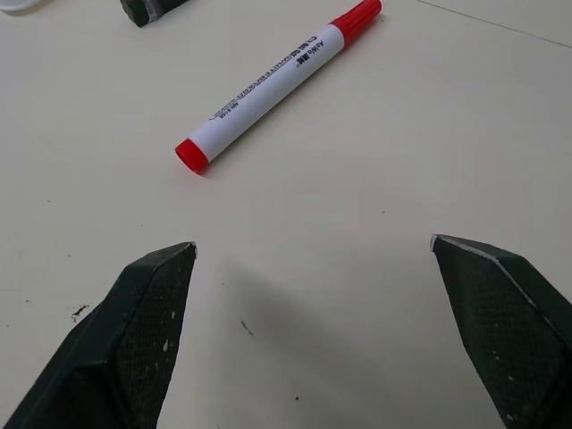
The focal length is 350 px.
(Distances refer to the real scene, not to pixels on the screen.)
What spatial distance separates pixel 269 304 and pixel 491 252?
0.075 m

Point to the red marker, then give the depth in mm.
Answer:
[273,86], 167 mm

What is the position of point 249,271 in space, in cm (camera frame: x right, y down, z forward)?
(-1.2, 2.1, 13.5)

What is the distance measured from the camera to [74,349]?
0.187 feet

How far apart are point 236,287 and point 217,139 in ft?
0.216

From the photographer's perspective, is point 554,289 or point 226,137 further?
point 226,137

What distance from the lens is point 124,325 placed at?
60mm

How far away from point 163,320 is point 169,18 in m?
0.217

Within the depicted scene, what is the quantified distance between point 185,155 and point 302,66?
0.240ft

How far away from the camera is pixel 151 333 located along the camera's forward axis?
0.070 metres

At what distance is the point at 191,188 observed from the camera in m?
0.163

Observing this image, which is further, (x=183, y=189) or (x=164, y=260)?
(x=183, y=189)

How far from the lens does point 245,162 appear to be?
0.169 meters

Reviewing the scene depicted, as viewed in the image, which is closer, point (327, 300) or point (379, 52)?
point (327, 300)

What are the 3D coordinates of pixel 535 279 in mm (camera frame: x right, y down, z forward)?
(49, 12, 67)

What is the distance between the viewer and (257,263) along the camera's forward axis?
13.7 cm

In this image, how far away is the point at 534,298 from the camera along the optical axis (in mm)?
63

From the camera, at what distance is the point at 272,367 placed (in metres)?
0.115
